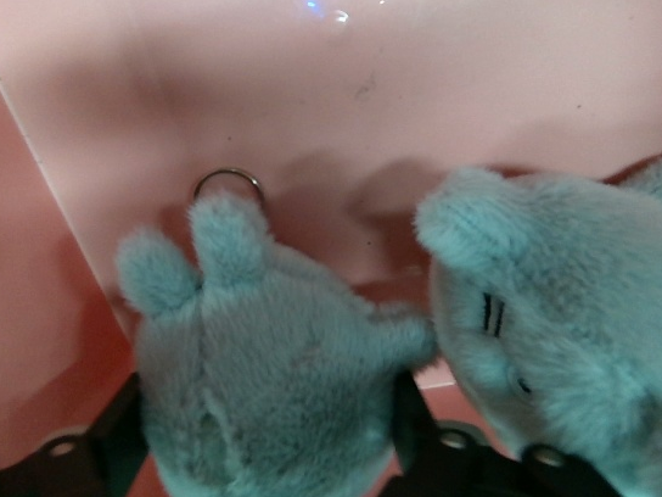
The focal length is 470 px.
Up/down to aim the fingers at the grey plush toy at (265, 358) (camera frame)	up
